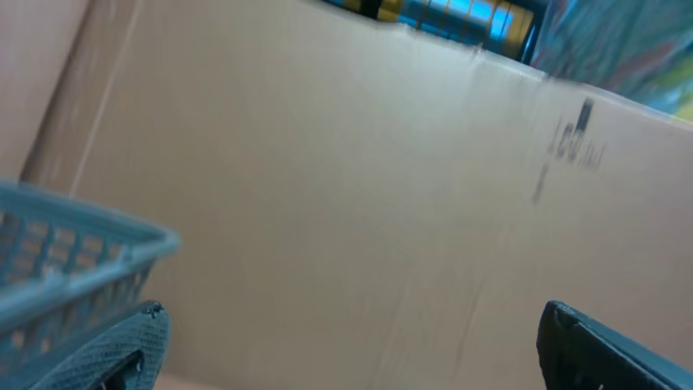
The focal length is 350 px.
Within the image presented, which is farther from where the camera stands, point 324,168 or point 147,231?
point 324,168

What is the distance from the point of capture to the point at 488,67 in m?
0.67

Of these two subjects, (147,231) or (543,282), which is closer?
(147,231)

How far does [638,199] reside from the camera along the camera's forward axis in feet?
2.25

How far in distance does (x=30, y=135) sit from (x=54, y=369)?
769 mm

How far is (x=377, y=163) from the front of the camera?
657 mm

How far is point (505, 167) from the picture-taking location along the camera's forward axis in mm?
671

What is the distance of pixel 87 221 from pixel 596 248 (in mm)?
859

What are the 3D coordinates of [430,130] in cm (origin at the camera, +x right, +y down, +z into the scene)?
(15.6, -12.3, 66.3)

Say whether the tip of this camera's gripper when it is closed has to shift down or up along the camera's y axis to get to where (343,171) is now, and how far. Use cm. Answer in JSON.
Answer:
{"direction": "up", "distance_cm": 7.9}

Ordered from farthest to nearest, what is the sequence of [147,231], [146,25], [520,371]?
[520,371], [146,25], [147,231]

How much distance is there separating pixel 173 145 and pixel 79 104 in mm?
183

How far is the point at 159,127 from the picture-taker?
2.089 ft

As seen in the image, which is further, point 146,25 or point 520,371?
point 520,371

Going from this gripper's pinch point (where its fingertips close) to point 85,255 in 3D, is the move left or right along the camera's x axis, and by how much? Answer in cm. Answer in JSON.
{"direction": "left", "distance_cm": 35.1}

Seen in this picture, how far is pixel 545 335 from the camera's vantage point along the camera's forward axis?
0.09 metres

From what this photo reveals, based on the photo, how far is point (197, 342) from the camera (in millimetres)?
639

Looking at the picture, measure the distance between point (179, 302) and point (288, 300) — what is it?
199 mm

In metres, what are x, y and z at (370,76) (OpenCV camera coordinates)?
(0.043, -0.223, 0.657)

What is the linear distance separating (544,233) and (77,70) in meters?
0.92

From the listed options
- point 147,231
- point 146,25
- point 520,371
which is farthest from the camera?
point 520,371

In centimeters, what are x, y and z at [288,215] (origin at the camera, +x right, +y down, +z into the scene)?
(-10.9, 3.5, 64.8)

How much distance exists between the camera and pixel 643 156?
0.69 m

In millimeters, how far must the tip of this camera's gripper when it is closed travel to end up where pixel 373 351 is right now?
620

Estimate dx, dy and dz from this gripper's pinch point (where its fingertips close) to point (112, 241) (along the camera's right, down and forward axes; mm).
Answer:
(-308, 25, 362)

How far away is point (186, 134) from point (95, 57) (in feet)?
0.70

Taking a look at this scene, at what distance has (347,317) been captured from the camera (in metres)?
0.66
